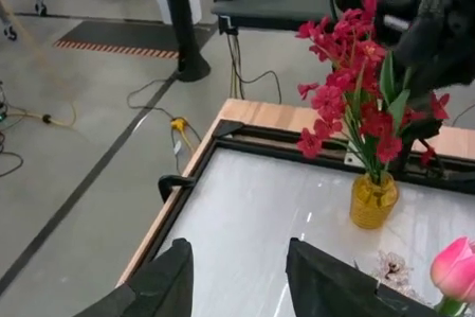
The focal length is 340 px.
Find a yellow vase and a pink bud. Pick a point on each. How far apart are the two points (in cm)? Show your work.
Yellow vase: at (372, 197), depth ≈ 55.0 cm
Pink bud: at (464, 266), depth ≈ 21.4 cm
Offset across the image ≈ 10.9 cm
Depth offset = 55.0 - 21.4 = 33.6 cm
Straight-line distance = √(offset across the image² + depth offset²) = √(10.9² + 33.6²) = 35.3 cm
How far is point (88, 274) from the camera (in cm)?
164.0
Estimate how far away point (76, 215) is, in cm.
189.4
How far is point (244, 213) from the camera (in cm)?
67.1
